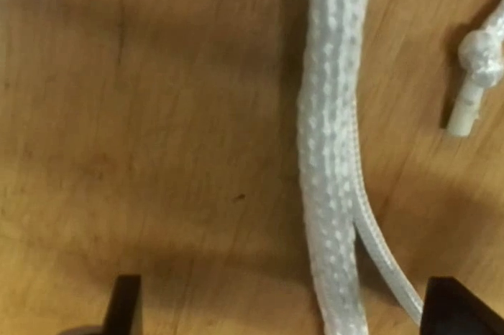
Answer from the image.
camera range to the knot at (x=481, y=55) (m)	0.136
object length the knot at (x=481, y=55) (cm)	1.6
